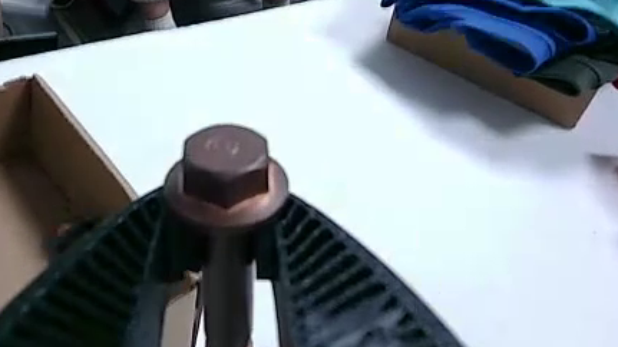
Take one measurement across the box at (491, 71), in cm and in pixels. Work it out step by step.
Actual span: about 13.7 cm
Opposite edges: (389, 28), (583, 111)
Span in pixels = sqrt((583 - 389)^2 + (111 - 28)^2) = 211 px
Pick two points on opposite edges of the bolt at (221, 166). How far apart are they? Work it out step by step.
Actual span: about 1.5 cm
Opposite edges: (182, 166), (268, 166)
Span in pixels = 268 - 182 = 86 px
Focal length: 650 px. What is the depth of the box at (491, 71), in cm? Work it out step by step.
Depth = focal length * actual span / span in pixels = 650 * 13.7 / 211 = 42.2 cm
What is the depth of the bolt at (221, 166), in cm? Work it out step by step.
Depth = focal length * actual span / span in pixels = 650 * 1.5 / 86 = 11.3 cm
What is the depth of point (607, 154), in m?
0.419
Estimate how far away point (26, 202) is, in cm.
31.2
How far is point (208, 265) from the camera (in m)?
0.114
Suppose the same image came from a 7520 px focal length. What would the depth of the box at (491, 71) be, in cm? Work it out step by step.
Depth = focal length * actual span / span in pixels = 7520 * 13.7 / 211 = 488.3 cm
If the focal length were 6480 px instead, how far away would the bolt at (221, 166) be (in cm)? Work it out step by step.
Depth = focal length * actual span / span in pixels = 6480 * 1.5 / 86 = 113.0 cm
